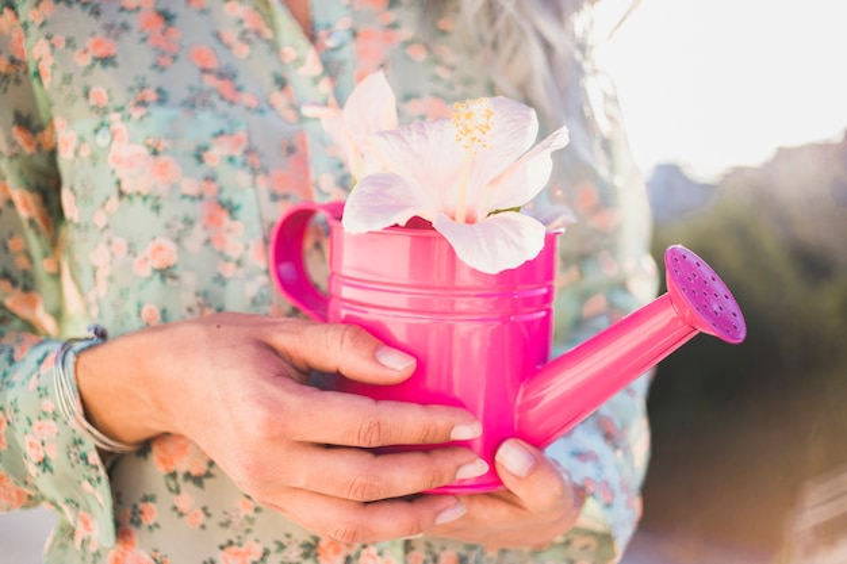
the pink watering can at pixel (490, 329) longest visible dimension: 17.8 centimeters
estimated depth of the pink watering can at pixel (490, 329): 46.2 centimeters
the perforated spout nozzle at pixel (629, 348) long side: 9.6 centimeters
